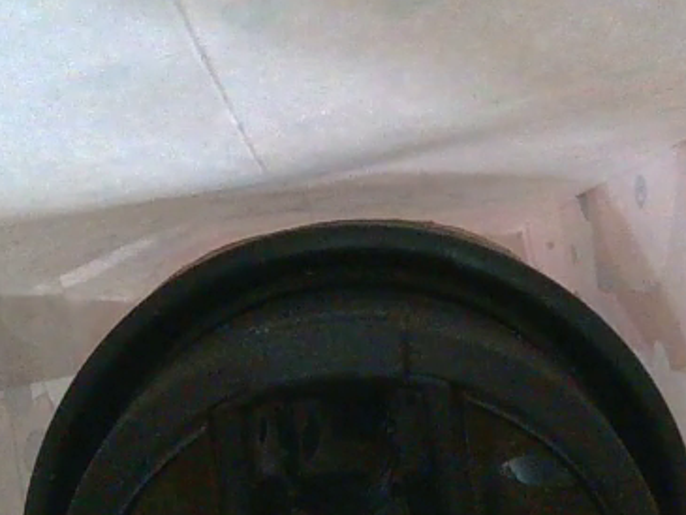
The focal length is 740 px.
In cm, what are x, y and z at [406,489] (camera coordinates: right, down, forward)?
(0.6, 2.4, 7.3)

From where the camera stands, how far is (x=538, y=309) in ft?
0.302

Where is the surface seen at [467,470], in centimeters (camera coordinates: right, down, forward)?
(1.2, 2.1, 7.3)

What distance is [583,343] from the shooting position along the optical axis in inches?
3.64

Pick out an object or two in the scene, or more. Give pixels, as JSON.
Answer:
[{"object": "white paper bag", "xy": [320, 27]}]

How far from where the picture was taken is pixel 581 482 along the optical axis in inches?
2.90

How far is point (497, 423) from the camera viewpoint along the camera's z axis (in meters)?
0.074

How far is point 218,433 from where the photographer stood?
0.073 m

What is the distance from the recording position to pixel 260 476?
0.073 m

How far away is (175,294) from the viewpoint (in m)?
0.091

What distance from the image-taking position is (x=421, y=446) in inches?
2.87
